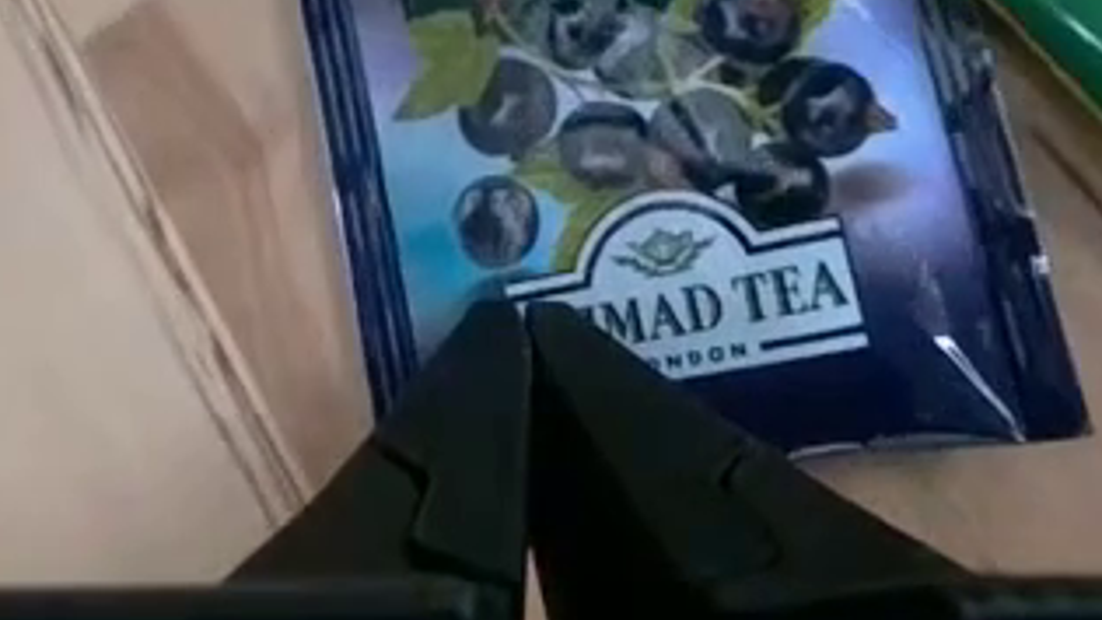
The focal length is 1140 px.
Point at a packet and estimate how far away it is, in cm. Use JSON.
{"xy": [662, 106], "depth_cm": 11.3}
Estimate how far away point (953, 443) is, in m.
0.103
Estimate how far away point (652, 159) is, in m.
0.112
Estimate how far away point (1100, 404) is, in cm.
10.2
